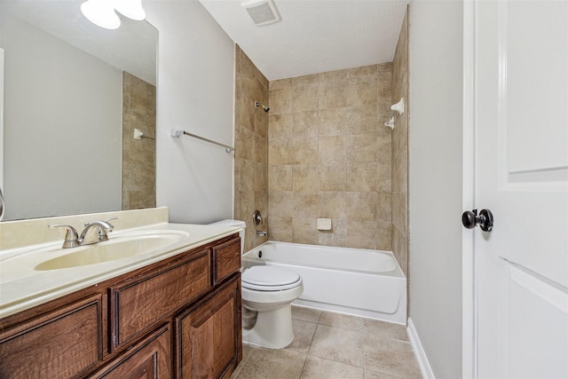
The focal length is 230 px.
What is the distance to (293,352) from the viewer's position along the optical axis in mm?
1399

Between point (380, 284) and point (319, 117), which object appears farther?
point (319, 117)

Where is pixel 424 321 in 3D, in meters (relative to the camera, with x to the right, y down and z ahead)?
(0.79, 0.75, 1.27)

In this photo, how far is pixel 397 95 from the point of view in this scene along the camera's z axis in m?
2.05

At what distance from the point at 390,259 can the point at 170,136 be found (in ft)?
7.25

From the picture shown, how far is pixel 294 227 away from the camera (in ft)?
8.91

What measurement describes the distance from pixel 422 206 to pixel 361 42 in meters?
1.64

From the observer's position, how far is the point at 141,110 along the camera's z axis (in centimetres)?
126

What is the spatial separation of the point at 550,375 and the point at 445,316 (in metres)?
0.55

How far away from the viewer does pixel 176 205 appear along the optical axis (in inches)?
58.4

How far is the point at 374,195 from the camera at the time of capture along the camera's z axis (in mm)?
2439

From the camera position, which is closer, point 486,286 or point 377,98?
point 486,286

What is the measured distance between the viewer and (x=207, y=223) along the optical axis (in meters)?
1.76

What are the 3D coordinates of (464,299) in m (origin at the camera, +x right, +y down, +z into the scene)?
(0.59, 0.36, 0.74)

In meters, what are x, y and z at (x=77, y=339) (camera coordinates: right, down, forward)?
(-0.48, 0.35, 0.52)

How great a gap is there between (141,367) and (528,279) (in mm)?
1038

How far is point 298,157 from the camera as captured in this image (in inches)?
107

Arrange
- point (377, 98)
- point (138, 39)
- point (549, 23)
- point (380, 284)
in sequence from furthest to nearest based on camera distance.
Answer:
point (377, 98), point (380, 284), point (138, 39), point (549, 23)

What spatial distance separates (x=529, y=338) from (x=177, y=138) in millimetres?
1730

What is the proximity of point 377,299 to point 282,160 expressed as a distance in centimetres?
175

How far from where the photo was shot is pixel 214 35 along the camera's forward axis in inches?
72.3

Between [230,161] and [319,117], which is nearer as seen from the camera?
[230,161]

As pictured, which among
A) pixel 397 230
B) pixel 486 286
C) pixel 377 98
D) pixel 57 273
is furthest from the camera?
pixel 377 98
